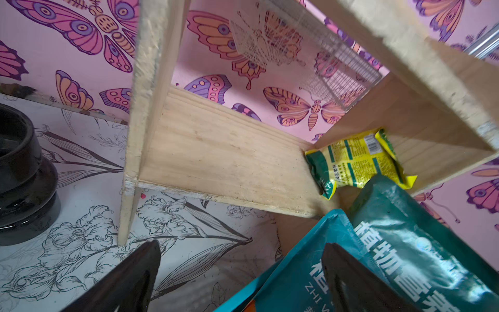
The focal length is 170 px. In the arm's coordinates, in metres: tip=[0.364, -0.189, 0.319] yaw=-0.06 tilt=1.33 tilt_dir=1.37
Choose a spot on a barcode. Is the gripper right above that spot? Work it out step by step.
Barcode: at (373, 144)
Where the gripper would land: below the image
Error right in the image: about 0.255 m
Error up in the image: about 0.202 m
Image right, in the arm's axes = (cos(yaw), sin(yaw)) = (cos(-0.06), sin(-0.06)) = (0.998, -0.060)
Image up, in the arm's axes = (-sin(yaw), cos(yaw)) = (0.060, 0.998)
Move = error right * image right + error up * image up = 0.255 * (0.998, -0.060) + 0.202 * (0.060, 0.998) = (0.267, 0.186) m
Goal = tip + move = (0.364, -0.189) + (0.267, 0.186) = (0.631, -0.003) m
Distance to move = sqrt(0.267^2 + 0.186^2) = 0.325 m
Lined up (within 0.02 m)? 0.325 >= 0.02, so no
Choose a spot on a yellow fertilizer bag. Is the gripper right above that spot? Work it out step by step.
Yellow fertilizer bag: at (361, 156)
Where the gripper would land: below the image
Error right in the image: about 0.246 m
Error up in the image: about 0.191 m
Image right, in the arm's axes = (cos(yaw), sin(yaw)) = (cos(-0.06), sin(-0.06)) = (0.998, -0.060)
Image up, in the arm's axes = (-sin(yaw), cos(yaw)) = (0.060, 0.998)
Move = error right * image right + error up * image up = 0.246 * (0.998, -0.060) + 0.191 * (0.060, 0.998) = (0.257, 0.176) m
Goal = tip + move = (0.364, -0.189) + (0.257, 0.176) = (0.621, -0.013) m
Distance to move = sqrt(0.257^2 + 0.176^2) = 0.311 m
Lined up (within 0.02 m)? 0.311 >= 0.02, so no
